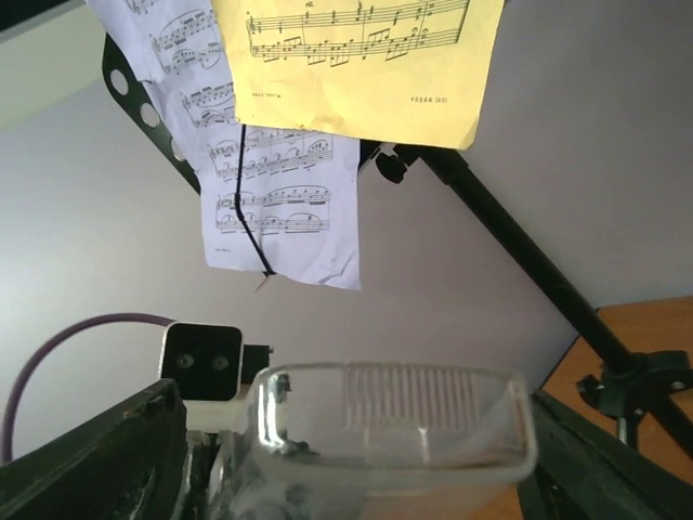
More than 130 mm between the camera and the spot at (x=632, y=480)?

no

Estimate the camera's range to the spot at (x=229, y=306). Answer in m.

0.713 m

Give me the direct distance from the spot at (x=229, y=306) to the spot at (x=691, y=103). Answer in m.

0.691 m

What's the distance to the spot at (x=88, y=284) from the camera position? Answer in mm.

662 mm

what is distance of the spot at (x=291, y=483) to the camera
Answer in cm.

6.2 cm

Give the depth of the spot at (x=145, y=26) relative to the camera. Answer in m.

0.327 m

